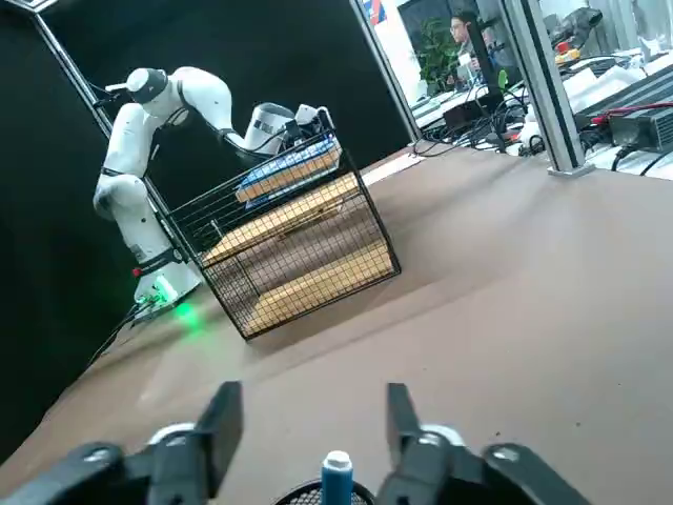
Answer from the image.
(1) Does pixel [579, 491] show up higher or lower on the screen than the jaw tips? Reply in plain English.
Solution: In the photo, pixel [579, 491] appears lower than the jaw tips.
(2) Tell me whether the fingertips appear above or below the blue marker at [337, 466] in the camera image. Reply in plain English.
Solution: In the camera image, the fingertips are above the blue marker at [337, 466].
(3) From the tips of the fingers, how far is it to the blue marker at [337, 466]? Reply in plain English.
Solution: Right now, the blue marker at [337, 466] is 3.3 centimetres from the gripper tips.
